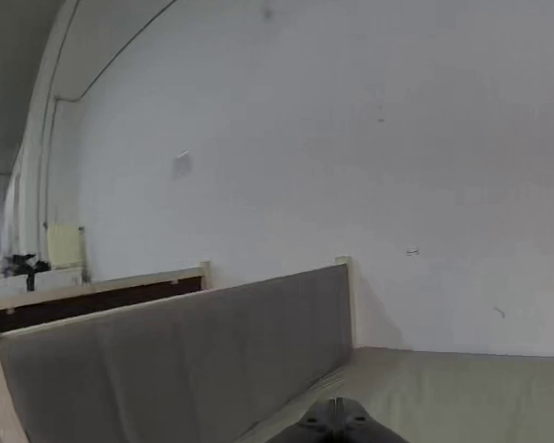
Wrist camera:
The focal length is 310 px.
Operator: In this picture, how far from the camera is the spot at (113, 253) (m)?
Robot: 2.658 metres
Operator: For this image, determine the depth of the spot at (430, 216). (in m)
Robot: 1.039 metres
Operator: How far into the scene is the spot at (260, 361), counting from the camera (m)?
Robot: 0.703 metres
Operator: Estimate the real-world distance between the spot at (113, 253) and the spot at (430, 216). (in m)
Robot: 2.681 metres
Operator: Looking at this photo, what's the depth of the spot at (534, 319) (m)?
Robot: 0.764 metres
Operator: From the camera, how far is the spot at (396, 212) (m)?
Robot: 1.121 metres
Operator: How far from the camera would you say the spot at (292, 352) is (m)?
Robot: 0.807 metres
